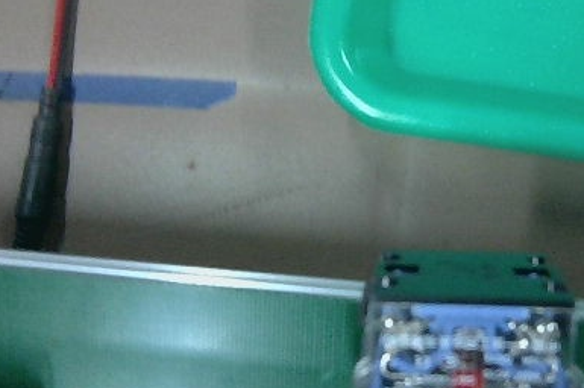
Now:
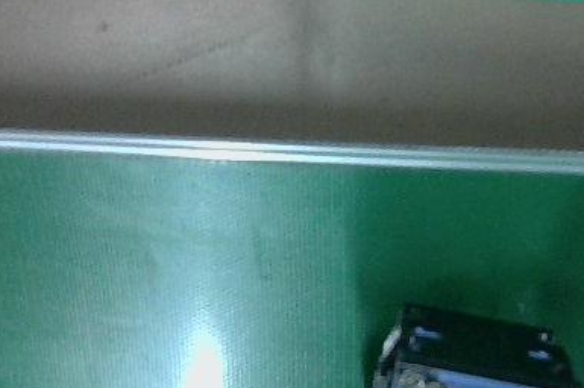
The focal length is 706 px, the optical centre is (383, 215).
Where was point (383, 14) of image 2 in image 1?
[448, 168]
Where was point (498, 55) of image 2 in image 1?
[549, 209]
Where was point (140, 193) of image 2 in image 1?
[256, 323]
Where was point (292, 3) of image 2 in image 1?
[367, 155]
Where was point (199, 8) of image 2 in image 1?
[282, 154]
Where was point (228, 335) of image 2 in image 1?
out of view
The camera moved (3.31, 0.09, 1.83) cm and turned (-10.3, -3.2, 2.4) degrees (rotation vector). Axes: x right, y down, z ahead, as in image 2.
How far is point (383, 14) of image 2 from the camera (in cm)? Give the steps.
Match in image 1: (448, 168)
Lens distortion: small
Corrected for the turn = (448, 168) rotated by (10.3, 3.2, -2.4) degrees = (486, 33)
Shift in x = 486 - 383 = 103 px
Pixels from centre = 486 - 383 = 103 px
Depth = (focal length * move right - pixels from centre * move ahead) / shift = (706 * 3.31 - 103 * 1.83) / 103 = (2336.86 - 188.49) / 103 = 2148.37 / 103 = 20.9 cm
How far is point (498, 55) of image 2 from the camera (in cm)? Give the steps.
Match in image 1: (549, 209)
Lens distortion: small
Corrected for the turn = (549, 209) rotated by (10.3, 3.2, -2.4) degrees = (592, 71)
Shift in x = 592 - 498 = 94 px
Pixels from centre = 592 - 383 = 209 px
Depth = (focal length * move right - pixels from centre * move ahead) / shift = (706 * 3.31 - 209 * 1.83) / 94 = (2336.86 - 382.47) / 94 = 1954.39 / 94 = 20.8 cm
